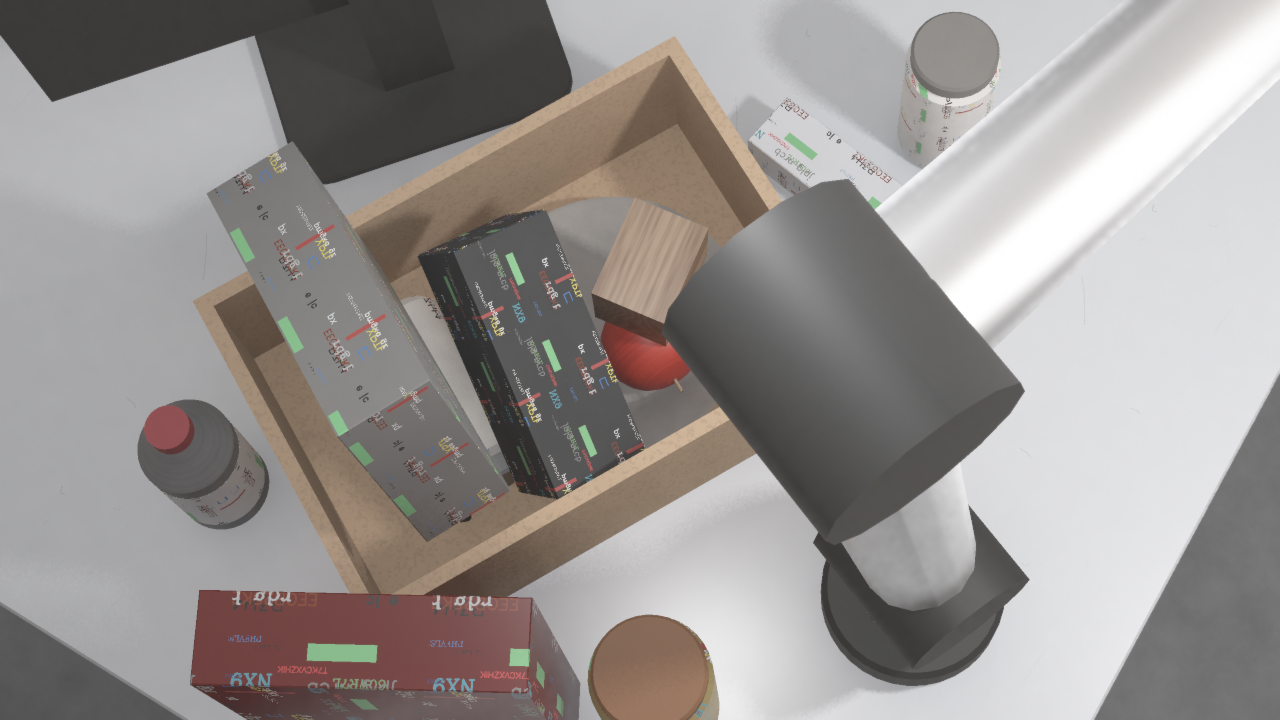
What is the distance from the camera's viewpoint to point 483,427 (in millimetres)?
1470

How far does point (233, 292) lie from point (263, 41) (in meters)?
0.27

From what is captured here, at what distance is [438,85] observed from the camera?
162.0 cm

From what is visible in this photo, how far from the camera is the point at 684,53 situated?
1.49m

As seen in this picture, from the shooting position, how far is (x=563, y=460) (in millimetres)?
1406

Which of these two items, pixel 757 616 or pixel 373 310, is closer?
pixel 373 310

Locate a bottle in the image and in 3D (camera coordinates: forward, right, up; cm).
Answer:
(203, 464), at (142.6, -29.0, -6.9)

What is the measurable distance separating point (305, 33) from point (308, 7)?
11.9cm

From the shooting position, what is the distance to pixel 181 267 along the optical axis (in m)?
1.60

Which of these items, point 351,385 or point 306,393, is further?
point 306,393

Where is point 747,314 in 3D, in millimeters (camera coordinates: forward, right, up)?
(785, 39, 17)

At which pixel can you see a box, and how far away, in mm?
[356,343], 1282 mm

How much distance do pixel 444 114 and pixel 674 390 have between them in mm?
280

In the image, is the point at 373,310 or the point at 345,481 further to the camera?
the point at 345,481

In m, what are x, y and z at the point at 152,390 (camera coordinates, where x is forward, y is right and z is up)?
(1.571, -0.357, -0.022)

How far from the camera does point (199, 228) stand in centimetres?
160.8

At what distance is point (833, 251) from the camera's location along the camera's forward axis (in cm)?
78.5

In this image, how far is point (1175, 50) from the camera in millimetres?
899

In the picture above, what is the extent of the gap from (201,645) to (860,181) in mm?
601
